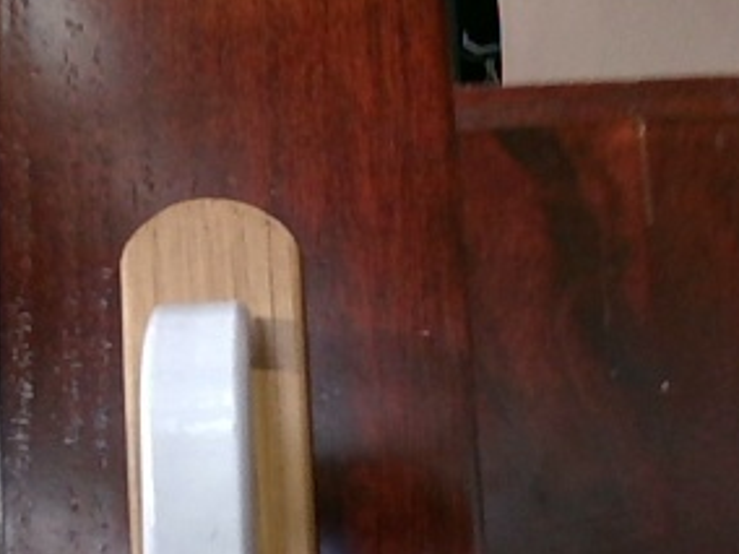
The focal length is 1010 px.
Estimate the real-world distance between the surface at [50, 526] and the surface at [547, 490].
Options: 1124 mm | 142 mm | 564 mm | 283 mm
142 mm
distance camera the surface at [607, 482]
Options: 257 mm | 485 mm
257 mm
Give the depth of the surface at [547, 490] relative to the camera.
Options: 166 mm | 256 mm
256 mm
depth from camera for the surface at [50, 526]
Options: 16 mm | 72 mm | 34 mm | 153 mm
153 mm
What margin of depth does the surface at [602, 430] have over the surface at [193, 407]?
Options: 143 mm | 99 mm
143 mm
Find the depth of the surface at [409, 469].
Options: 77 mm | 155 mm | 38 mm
155 mm
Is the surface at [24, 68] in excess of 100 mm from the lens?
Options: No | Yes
Yes
